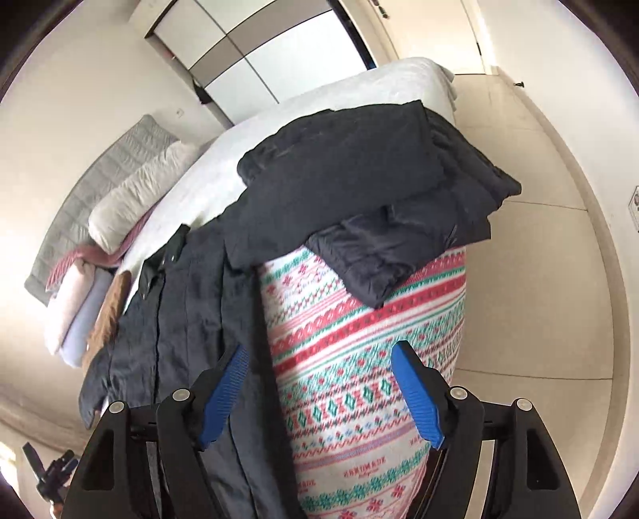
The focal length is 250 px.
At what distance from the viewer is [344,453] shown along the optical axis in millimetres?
184

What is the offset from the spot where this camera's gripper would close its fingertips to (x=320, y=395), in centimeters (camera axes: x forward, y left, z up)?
(9.7, 0.0, -7.8)

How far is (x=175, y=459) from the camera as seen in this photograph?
44mm

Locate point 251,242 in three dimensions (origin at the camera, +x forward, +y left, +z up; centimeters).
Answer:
(37.7, 10.9, 6.1)

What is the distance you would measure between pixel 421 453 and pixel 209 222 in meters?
0.613

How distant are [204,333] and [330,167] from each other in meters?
0.309

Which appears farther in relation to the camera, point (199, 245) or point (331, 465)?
point (199, 245)

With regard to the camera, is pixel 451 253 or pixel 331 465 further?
pixel 451 253

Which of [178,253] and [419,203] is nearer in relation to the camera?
[419,203]

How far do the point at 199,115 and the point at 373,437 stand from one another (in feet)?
9.412

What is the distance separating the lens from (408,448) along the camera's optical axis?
16.9cm

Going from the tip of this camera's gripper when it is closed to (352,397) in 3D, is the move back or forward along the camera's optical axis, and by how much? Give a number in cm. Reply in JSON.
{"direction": "forward", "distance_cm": 8.1}

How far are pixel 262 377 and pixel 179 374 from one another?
19.7 cm

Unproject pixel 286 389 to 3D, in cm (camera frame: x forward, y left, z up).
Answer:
(24.9, 3.6, -11.8)

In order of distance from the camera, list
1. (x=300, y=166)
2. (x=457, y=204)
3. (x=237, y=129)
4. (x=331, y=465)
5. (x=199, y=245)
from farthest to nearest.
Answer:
1. (x=237, y=129)
2. (x=199, y=245)
3. (x=300, y=166)
4. (x=457, y=204)
5. (x=331, y=465)

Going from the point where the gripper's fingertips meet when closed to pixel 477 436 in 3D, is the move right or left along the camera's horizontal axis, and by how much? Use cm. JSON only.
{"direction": "right", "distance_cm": 4.6}

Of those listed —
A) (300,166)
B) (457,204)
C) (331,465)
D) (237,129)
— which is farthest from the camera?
(237,129)

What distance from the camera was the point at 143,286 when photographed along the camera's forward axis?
0.602 meters

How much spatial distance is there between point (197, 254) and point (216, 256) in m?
0.103

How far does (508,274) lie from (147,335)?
97.2cm

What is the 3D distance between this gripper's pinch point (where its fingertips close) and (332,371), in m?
0.118

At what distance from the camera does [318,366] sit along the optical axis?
0.245m

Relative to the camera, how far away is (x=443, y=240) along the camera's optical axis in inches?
8.50

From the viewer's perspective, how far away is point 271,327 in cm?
30.8

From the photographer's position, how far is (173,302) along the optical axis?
460mm

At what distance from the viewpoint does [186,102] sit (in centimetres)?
174.4

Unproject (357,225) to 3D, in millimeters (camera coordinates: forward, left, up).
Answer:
(245, -39, 57)
